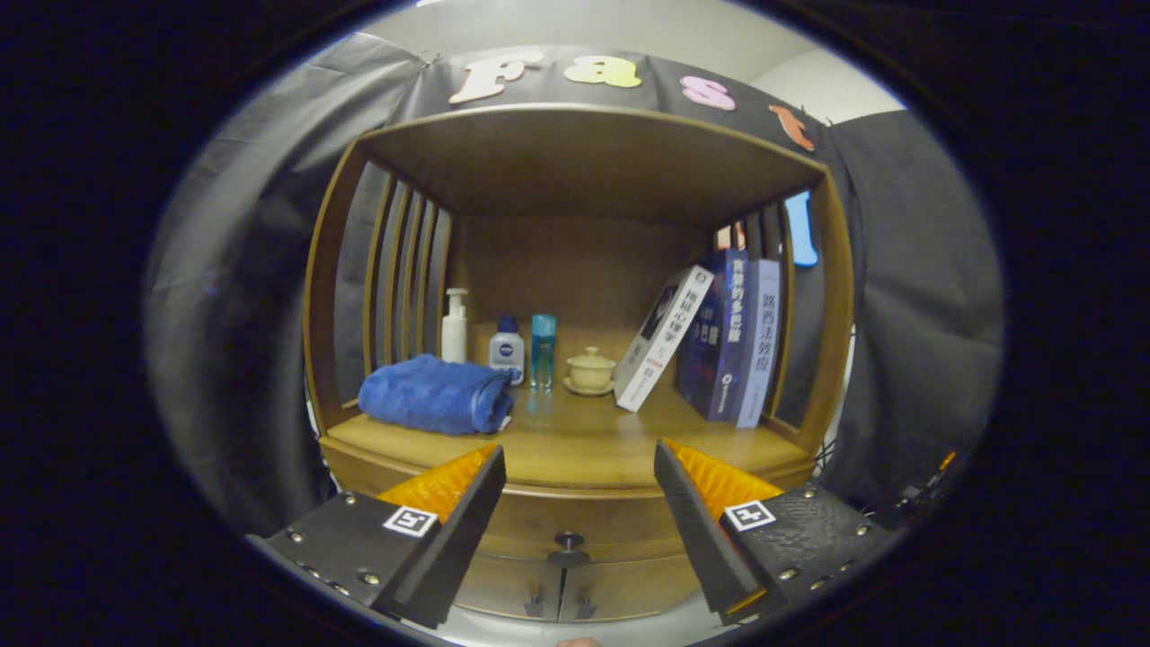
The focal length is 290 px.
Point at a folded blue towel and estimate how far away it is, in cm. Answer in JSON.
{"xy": [436, 394], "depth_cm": 27.7}
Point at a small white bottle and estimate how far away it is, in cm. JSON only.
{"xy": [507, 350], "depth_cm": 48.9}
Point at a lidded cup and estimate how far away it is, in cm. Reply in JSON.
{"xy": [591, 370], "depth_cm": 45.8}
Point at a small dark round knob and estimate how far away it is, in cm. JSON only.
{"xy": [569, 541], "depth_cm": 20.9}
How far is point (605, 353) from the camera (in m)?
0.568
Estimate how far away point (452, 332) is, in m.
0.467
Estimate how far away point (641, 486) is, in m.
0.223
